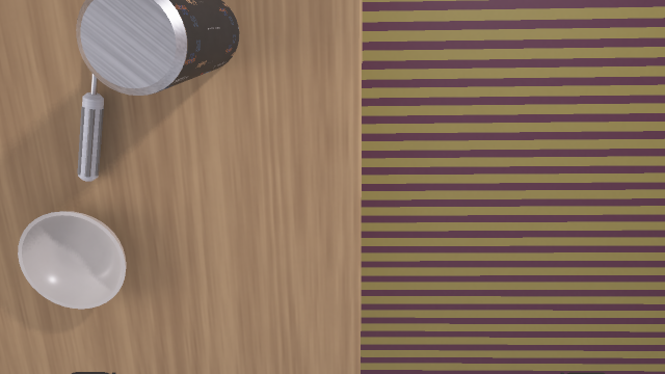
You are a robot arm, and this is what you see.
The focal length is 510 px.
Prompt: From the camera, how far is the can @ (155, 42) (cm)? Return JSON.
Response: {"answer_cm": 24}

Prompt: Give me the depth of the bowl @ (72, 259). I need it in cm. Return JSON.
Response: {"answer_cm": 42}

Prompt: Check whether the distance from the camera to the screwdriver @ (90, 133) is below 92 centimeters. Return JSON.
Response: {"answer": true}

